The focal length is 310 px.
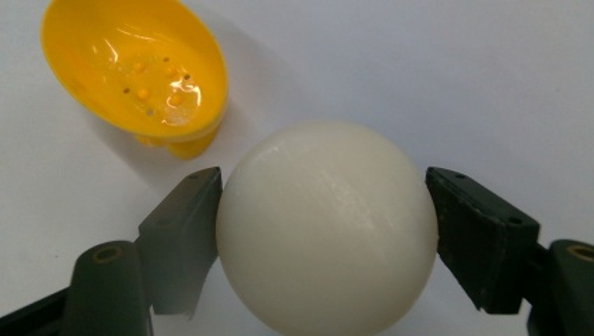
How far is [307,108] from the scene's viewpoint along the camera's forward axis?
207mm

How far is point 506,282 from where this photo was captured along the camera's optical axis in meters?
0.068

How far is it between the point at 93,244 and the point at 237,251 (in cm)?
15.2

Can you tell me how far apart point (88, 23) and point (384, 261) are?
0.216 metres

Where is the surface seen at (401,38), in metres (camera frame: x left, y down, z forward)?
(-0.076, -0.094, 0.221)

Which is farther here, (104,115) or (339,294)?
(104,115)

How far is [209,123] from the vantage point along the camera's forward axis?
0.152m

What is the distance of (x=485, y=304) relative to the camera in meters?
0.071

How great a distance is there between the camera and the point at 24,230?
0.624ft

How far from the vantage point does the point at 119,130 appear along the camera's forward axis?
20.9 cm

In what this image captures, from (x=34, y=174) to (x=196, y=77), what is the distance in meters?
0.130

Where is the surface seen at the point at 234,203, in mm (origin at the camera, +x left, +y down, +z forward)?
(17, 10, 85)

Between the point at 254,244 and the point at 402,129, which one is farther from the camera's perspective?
the point at 402,129

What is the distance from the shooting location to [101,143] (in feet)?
0.676

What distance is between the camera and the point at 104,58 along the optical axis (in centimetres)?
19.0

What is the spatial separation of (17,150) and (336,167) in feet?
0.783

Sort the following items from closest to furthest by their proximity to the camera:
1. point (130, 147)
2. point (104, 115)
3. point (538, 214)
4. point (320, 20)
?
point (104, 115), point (538, 214), point (130, 147), point (320, 20)

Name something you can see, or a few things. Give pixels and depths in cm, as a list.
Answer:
- bowl [136, 66]: 19.3 cm
